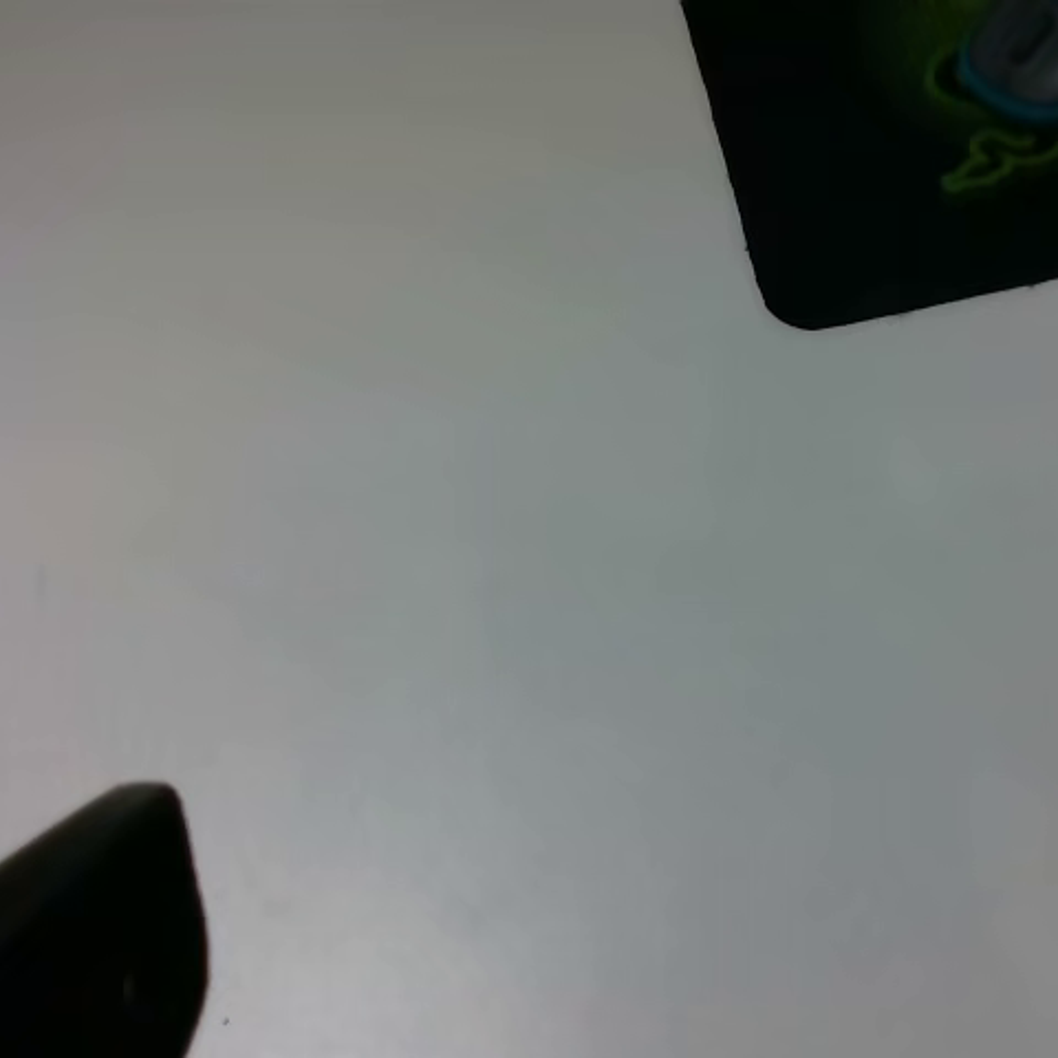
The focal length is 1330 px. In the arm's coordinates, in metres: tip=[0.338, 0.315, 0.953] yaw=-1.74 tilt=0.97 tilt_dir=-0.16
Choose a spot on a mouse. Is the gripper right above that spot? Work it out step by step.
Mouse: at (1043, 60)
Going straight down, the gripper lands: below the image
Gap right in the image ≈ 0.117 m
Gap up in the image ≈ 0.355 m
Image right, in the arm's axes = (cos(yaw), sin(yaw)) = (cos(-1.74), sin(-1.74)) = (-0.168, -0.986)
Image up, in the arm's axes = (-sin(yaw), cos(yaw)) = (0.986, -0.168)
Move = gap right × image right + gap up × image up = 0.117 × (-0.168, -0.986) + 0.355 × (0.986, -0.168) = (0.330, -0.175) m
New position = tip + move = (0.338, 0.315) + (0.330, -0.175) = (0.668, 0.140) m
Distance to move = √(0.330² + (-0.175)²) = 0.374 m
Lined up (within 0.02 m)? 0.374 ≥ 0.02, so no
